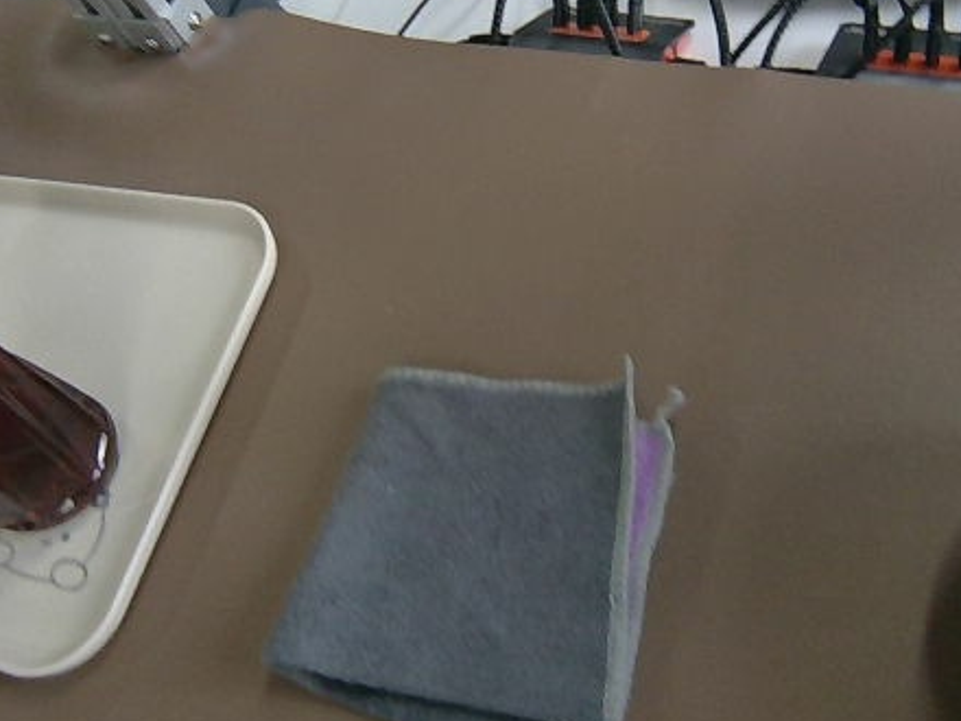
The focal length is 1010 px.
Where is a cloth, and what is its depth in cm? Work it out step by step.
Position in the image: (466, 606)
Edge pixels: (346, 474), (644, 600)
Span in the image = √((644 − 346)² + (600 − 474)²) = 324 px
Actual span ≈ 12.1 cm
Depth = focal length × actual span / span in the image = 1010 × 12.1 / 324 = 37.7 cm
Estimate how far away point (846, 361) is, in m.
0.36
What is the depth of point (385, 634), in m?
0.35
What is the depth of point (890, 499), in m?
0.34
